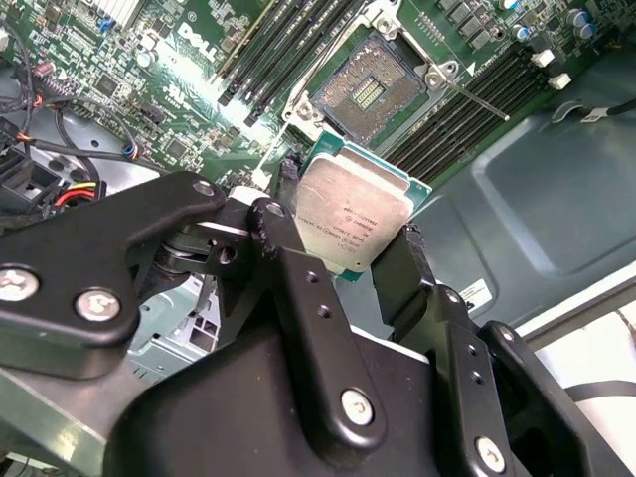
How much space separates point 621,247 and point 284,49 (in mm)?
208

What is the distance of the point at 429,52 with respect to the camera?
0.801ft

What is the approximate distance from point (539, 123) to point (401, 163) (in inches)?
3.68

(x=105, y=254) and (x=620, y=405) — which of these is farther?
(x=620, y=405)

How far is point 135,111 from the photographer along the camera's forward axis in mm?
269

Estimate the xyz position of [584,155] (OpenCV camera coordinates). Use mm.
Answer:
(150, -45, 217)

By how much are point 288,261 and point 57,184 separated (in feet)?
0.729

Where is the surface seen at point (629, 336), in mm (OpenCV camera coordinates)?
(294, 94, 366)

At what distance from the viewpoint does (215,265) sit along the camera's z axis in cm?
10.7

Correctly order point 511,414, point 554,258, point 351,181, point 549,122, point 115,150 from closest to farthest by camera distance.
1. point 511,414
2. point 351,181
3. point 554,258
4. point 549,122
5. point 115,150

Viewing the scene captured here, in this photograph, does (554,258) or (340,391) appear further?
(554,258)

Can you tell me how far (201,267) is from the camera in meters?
0.105

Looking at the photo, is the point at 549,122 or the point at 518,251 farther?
the point at 549,122

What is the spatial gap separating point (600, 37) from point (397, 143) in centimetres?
13.5

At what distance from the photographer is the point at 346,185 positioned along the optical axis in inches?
5.47

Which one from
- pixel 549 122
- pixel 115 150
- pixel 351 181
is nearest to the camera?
pixel 351 181

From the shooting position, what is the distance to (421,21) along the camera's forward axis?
0.235 m

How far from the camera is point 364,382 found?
0.222 ft

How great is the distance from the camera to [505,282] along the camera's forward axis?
204mm

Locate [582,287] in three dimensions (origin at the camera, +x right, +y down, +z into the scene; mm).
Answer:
(114, 22, 167)

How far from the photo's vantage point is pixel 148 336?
0.922 ft

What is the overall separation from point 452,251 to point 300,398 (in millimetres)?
205

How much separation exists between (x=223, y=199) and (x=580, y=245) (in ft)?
0.565
